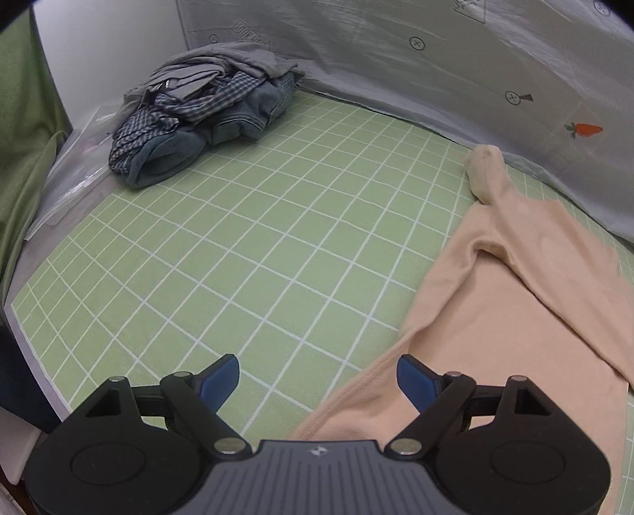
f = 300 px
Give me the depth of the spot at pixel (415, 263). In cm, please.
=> 28.8 cm
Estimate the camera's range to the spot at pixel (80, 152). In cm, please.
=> 44.7 cm
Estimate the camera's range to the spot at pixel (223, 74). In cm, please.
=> 36.2 cm
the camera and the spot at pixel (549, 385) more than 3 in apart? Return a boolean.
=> true
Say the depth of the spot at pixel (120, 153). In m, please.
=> 0.341 m
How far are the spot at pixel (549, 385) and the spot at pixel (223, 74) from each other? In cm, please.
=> 54.6 cm
